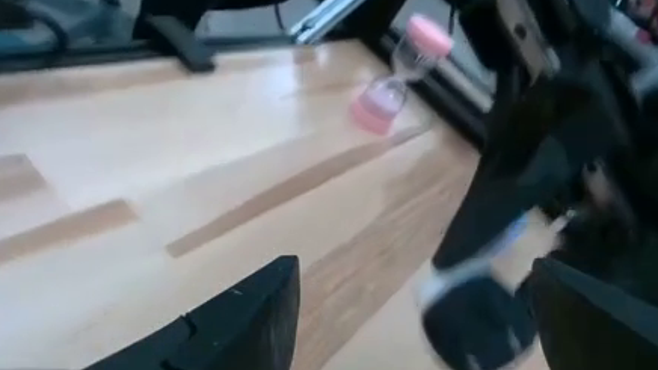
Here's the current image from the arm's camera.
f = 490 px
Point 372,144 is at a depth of 43.0 cm.
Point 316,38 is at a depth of 51.2 cm.
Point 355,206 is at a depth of 35.6 cm.
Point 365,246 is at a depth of 33.1 cm.
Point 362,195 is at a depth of 37.1 cm.
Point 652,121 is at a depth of 17.2 cm.
